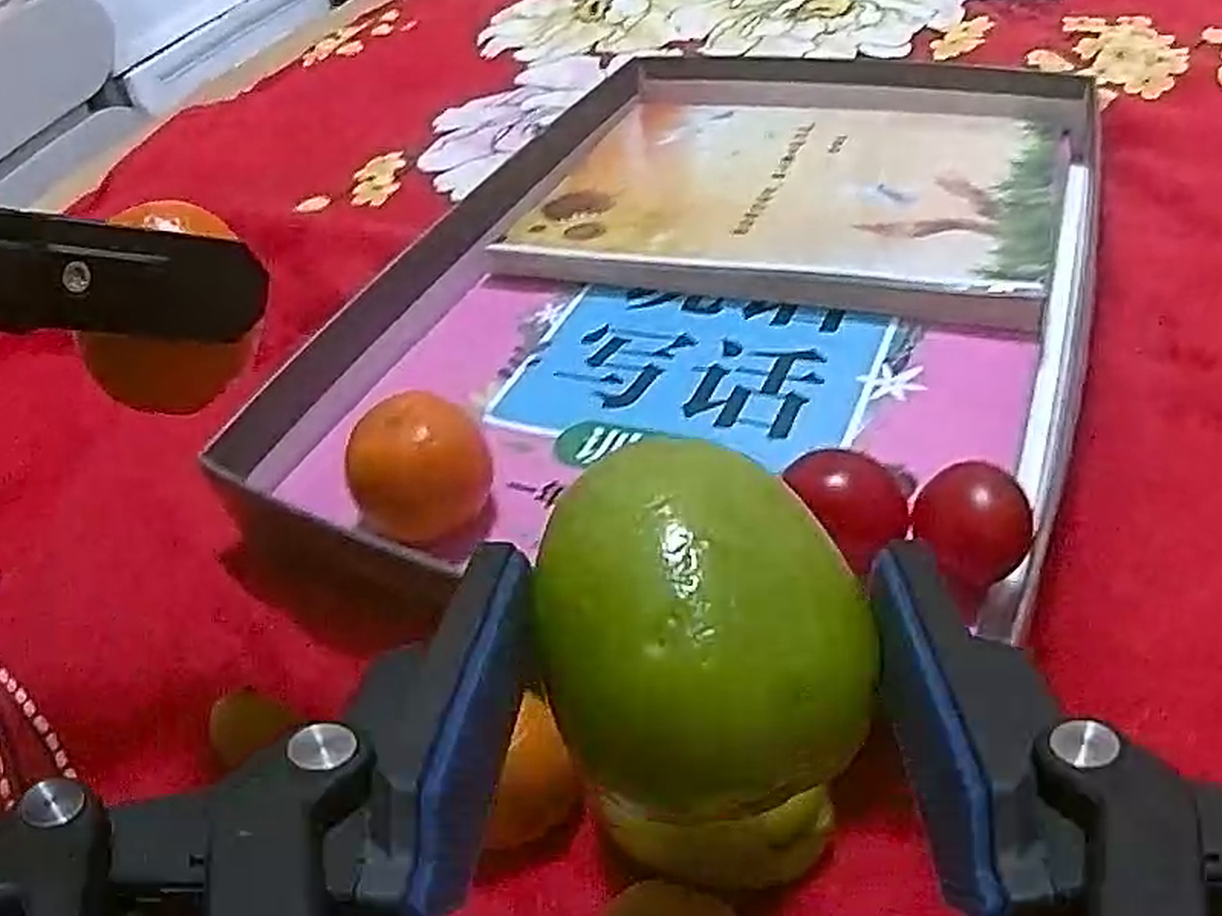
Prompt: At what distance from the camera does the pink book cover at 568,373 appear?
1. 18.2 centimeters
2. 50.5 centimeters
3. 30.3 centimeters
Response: 3

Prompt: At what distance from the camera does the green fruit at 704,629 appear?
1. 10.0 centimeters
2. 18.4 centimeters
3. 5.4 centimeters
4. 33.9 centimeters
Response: 1

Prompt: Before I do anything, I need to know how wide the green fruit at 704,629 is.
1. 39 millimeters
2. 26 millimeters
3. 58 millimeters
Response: 1

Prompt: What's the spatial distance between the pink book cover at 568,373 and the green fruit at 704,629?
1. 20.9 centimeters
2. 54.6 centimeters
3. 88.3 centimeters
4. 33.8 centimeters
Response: 1

